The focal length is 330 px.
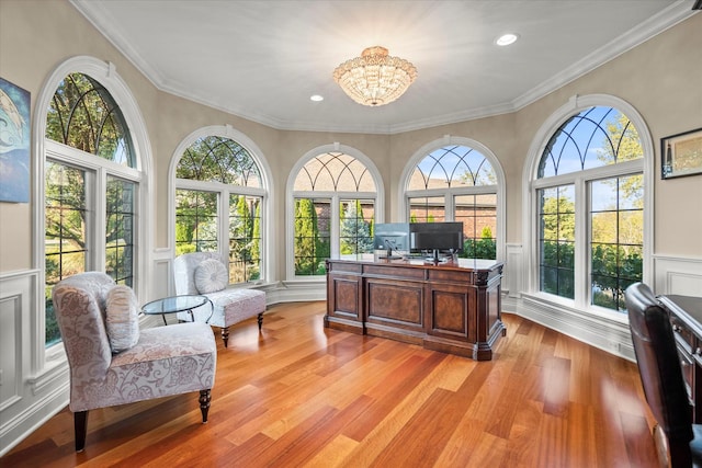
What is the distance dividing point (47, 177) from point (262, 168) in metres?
2.96

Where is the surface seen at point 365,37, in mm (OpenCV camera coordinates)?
(133, -1767, 2975)

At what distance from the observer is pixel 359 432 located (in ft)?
6.71

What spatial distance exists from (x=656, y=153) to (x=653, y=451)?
2383 millimetres

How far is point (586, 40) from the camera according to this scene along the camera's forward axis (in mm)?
3062

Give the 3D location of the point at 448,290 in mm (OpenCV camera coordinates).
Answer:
(974, 572, 3316)

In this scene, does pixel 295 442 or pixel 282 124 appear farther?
pixel 282 124

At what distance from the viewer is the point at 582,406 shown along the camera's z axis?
2309 mm

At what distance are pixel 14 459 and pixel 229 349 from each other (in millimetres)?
1711

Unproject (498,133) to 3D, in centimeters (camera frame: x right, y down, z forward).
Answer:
(212, -145, 475)

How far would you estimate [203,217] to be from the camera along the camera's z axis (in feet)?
14.8

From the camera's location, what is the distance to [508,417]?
219 cm

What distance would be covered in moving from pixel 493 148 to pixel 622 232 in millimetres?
2027

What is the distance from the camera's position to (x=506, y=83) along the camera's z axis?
13.1 ft

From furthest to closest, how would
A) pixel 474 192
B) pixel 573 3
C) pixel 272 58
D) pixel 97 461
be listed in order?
pixel 474 192, pixel 272 58, pixel 573 3, pixel 97 461

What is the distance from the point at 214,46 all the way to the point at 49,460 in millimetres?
3312

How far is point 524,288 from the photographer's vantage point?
4.50 m

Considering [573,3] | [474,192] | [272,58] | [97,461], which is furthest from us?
[474,192]

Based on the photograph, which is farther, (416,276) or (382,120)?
(382,120)

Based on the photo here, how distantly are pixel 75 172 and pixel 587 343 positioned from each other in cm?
510

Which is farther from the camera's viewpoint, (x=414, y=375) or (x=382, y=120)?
(x=382, y=120)

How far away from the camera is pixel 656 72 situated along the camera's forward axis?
2.86 m

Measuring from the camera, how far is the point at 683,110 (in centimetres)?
266
